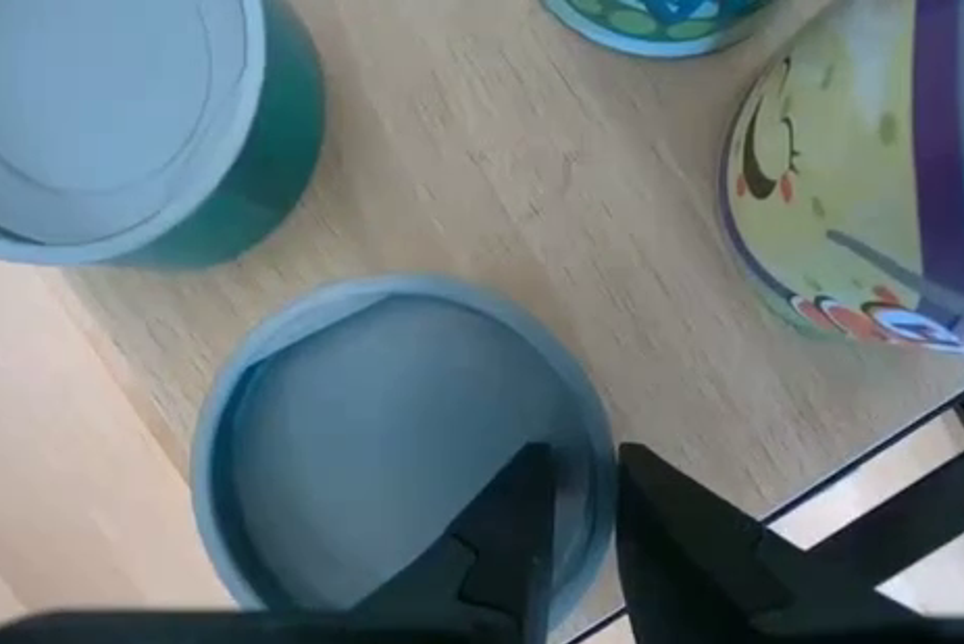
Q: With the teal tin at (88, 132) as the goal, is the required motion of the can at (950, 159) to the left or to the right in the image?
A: left
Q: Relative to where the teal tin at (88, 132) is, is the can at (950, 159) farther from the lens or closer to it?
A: closer
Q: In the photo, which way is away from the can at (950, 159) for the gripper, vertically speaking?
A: down
